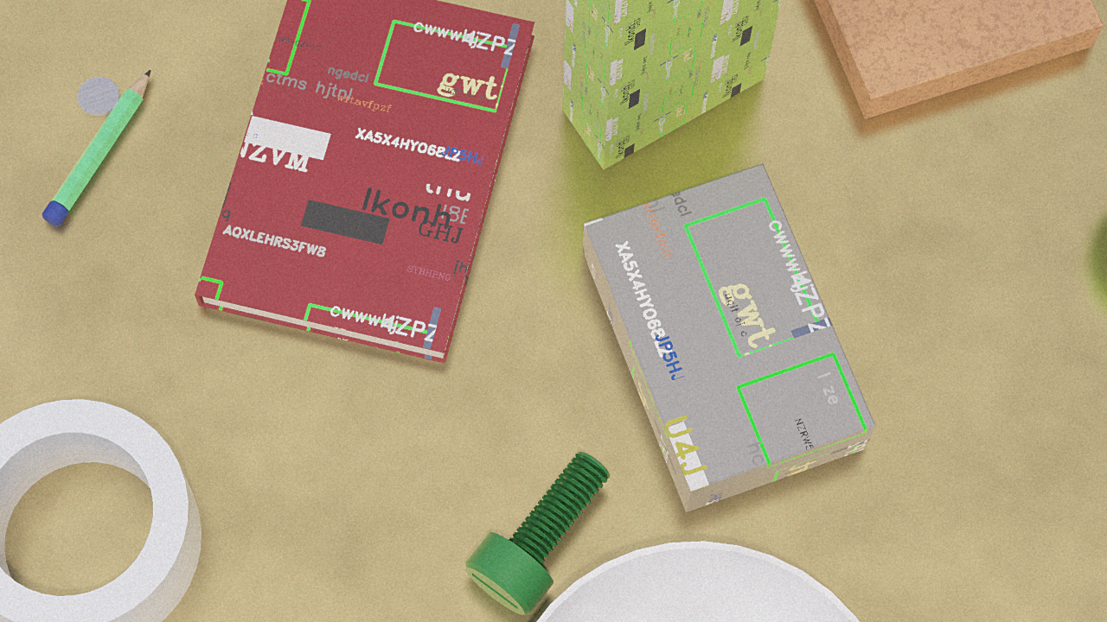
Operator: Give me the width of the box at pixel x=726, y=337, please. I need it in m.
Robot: about 0.095 metres
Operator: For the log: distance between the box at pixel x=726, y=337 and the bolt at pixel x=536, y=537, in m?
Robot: about 0.129 metres
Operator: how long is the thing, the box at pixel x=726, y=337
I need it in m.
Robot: about 0.144 metres
